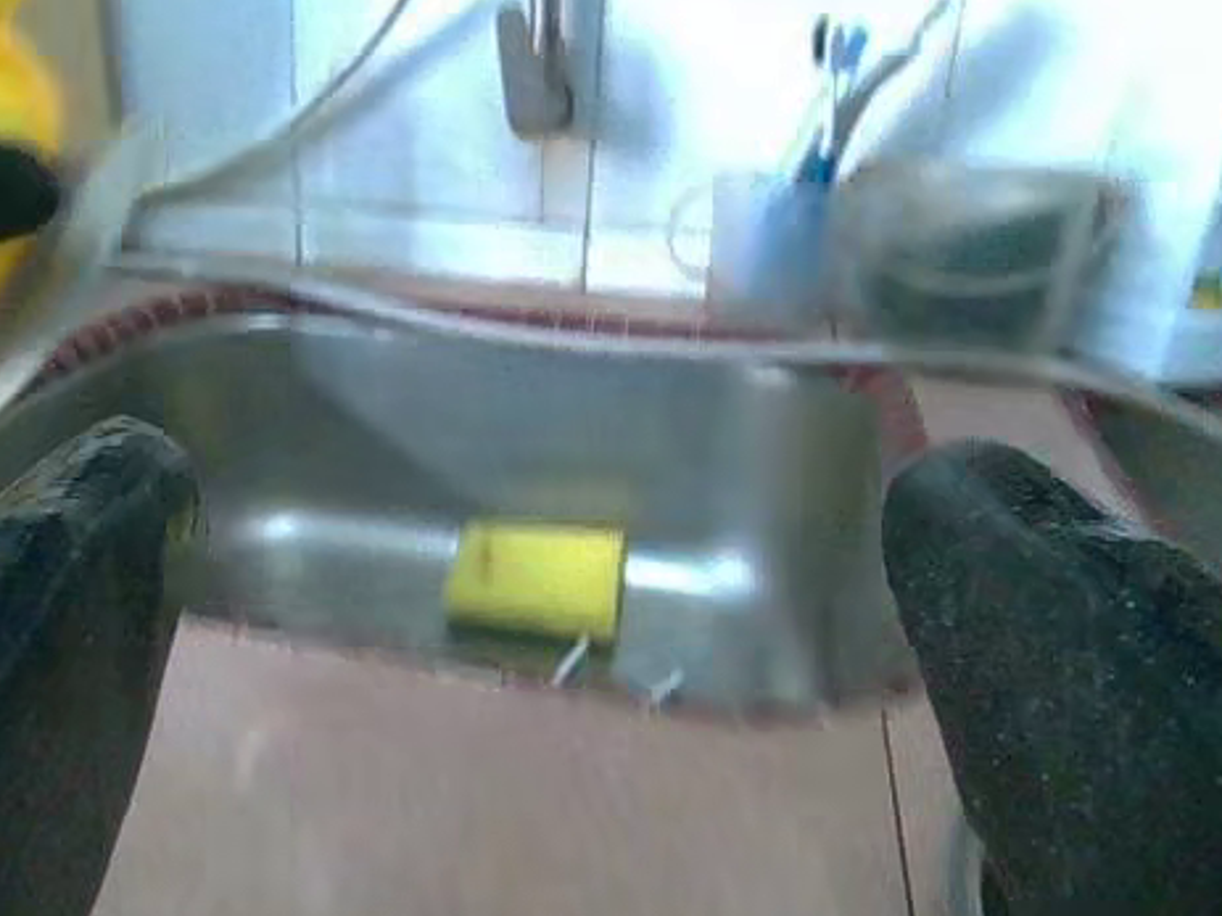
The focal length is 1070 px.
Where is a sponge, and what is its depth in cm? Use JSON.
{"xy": [534, 582], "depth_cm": 59.1}
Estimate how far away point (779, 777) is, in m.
0.253
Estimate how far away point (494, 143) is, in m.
0.648
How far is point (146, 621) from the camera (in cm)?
8.6
